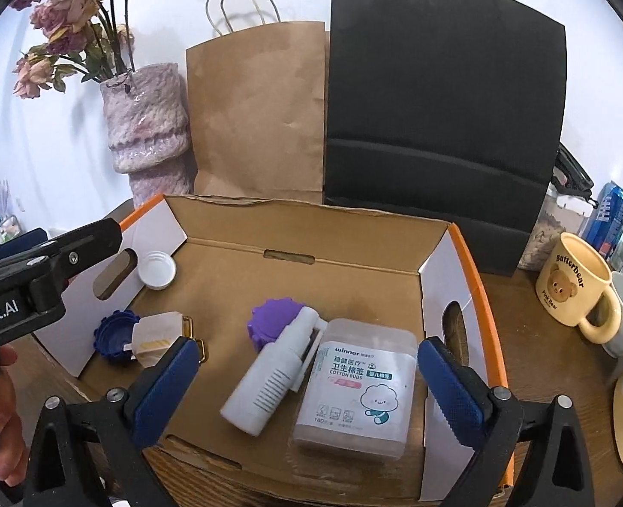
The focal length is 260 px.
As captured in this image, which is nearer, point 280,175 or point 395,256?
point 395,256

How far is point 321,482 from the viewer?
0.12m

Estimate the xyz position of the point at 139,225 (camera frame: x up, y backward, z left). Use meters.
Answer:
(0.032, -0.241, 0.187)

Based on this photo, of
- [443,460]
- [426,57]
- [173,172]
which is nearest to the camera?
[443,460]

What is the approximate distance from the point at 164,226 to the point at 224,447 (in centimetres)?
24.5

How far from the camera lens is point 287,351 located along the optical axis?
0.542 feet

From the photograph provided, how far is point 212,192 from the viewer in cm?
35.7

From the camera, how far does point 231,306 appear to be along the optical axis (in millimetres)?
233

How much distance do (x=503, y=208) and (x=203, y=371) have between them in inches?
12.93

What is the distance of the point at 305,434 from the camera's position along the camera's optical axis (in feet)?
0.38

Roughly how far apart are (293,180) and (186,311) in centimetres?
19.2

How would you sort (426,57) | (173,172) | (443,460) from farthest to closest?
(173,172), (426,57), (443,460)

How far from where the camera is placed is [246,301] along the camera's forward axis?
23.8 cm

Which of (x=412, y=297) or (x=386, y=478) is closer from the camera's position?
(x=386, y=478)

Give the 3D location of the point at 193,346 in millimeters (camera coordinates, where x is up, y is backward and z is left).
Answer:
(-40, -101, 51)

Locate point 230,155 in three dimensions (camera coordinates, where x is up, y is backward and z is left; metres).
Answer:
(0.130, -0.318, 0.107)

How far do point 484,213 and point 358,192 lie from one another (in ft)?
0.47

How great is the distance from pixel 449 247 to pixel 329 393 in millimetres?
164

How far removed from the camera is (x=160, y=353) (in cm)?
14.9

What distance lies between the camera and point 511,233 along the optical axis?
0.781 feet

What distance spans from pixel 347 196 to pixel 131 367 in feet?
0.87

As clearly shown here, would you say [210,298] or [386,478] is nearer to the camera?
[386,478]

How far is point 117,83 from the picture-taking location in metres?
0.21
